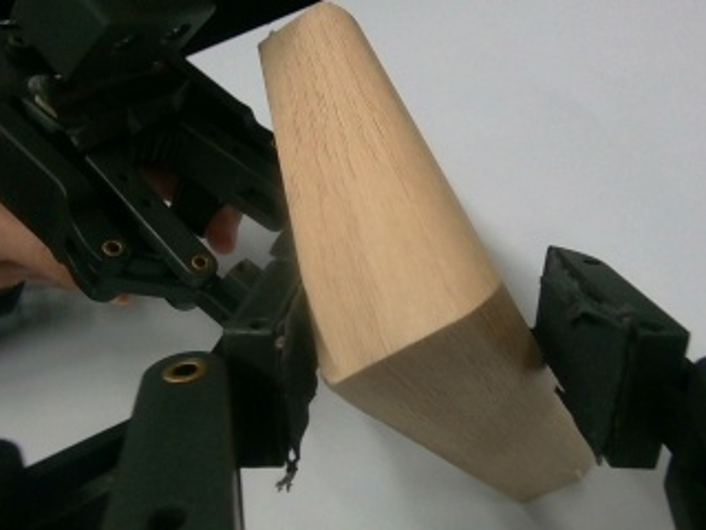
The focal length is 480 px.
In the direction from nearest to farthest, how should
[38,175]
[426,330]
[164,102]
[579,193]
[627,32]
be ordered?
[426,330]
[38,175]
[164,102]
[579,193]
[627,32]

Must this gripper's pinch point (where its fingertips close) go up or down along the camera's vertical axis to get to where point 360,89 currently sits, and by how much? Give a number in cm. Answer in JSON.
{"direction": "up", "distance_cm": 4.7}

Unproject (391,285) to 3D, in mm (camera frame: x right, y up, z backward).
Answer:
(6, -3, -77)

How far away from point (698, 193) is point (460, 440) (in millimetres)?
197

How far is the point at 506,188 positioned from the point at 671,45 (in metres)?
0.164

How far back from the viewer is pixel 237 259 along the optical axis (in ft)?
0.851

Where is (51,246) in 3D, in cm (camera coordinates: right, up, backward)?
(-8.9, 0.6, -14.7)

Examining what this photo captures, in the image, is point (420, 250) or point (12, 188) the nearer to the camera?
point (420, 250)

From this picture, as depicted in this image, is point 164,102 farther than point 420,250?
Yes

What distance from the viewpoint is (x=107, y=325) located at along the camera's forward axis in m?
0.252

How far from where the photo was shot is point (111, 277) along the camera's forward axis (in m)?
0.140

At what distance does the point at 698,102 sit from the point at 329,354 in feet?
0.925

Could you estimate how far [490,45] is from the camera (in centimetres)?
33.9

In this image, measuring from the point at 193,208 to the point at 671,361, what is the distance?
0.588 feet

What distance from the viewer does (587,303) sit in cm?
7.6

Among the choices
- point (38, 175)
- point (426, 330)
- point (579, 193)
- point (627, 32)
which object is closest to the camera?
point (426, 330)

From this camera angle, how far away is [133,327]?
0.809 ft

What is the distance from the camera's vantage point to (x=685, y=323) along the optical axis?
17.8 centimetres

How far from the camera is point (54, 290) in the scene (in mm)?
278

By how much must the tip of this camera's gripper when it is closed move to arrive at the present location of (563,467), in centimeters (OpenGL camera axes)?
(4.7, -5.4, -2.9)

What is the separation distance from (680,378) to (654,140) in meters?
0.225

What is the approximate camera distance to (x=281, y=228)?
7.33 inches

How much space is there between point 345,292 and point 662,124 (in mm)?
251

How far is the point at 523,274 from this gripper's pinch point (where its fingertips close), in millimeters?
116

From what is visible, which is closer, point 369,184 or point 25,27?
point 369,184

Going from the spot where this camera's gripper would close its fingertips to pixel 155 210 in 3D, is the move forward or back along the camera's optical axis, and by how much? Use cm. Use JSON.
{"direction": "forward", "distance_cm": 3.6}

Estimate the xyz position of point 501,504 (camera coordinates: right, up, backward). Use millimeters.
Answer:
(49, -79, -156)
